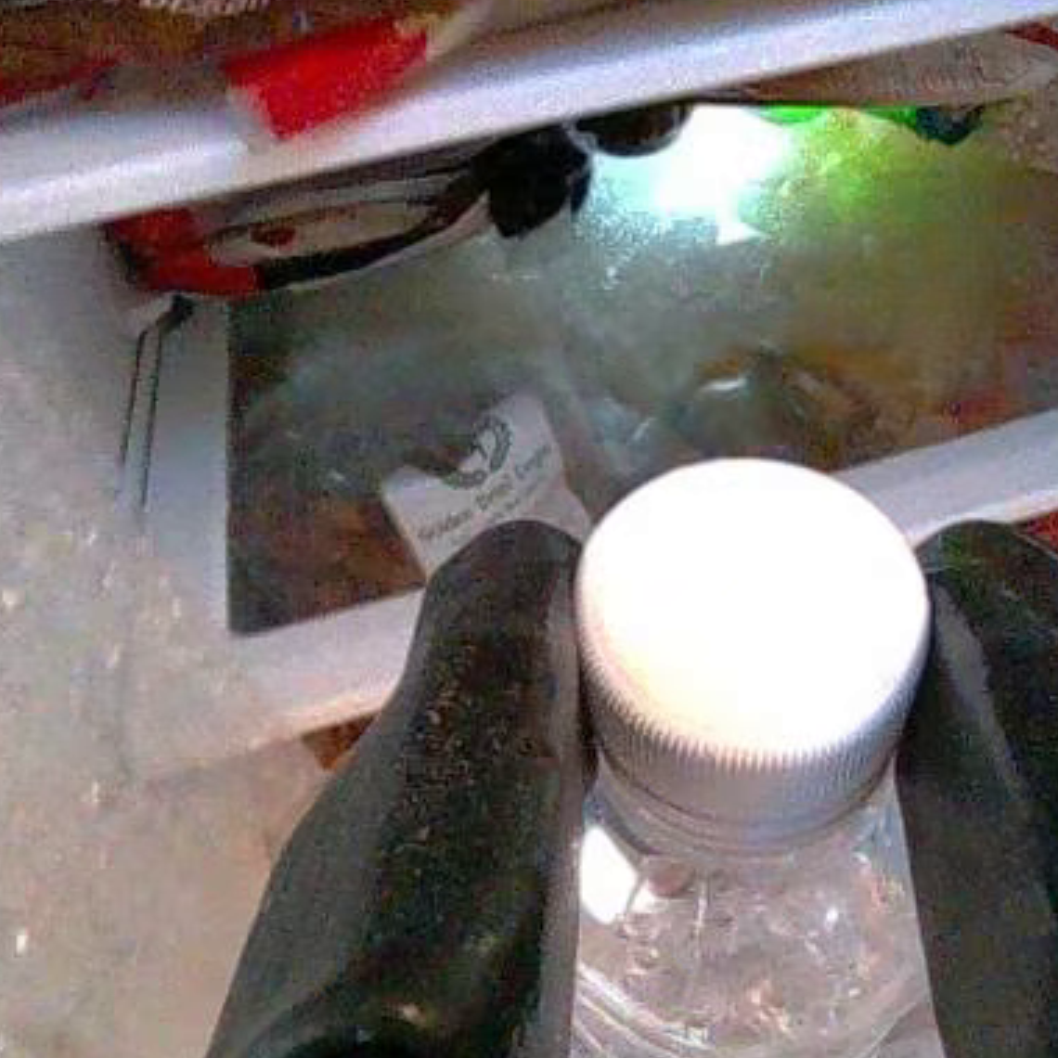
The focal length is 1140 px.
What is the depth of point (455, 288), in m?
0.499
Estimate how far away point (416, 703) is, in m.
0.072
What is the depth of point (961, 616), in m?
0.083
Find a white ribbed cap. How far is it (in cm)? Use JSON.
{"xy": [750, 602], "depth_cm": 8.7}
